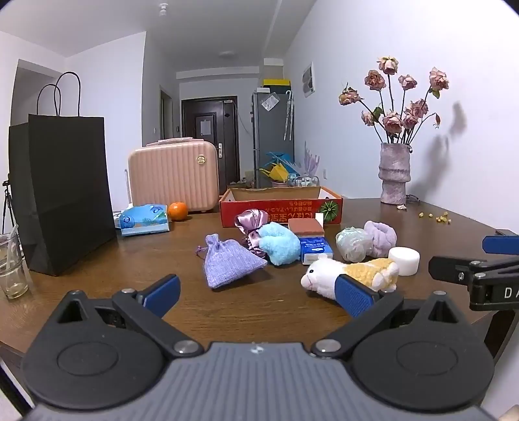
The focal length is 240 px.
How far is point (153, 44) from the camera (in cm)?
256.6
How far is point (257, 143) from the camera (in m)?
3.257
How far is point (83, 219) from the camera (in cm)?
45.2
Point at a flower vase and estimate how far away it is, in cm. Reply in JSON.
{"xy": [395, 165], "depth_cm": 79.2}
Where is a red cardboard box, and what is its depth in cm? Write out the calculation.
Position in the image: (283, 203)
Endpoints: (220, 208), (342, 204)
Span in the image = √((342 − 220)² + (208 − 204)²) = 122 px
Real span ≈ 32.3 cm
Depth = focal length × real span / span in the image = 240 × 32.3 / 122 = 63.5 cm
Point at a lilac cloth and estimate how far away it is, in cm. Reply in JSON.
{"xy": [382, 234], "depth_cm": 39.8}
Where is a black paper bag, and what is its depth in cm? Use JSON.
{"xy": [58, 177], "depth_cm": 36.4}
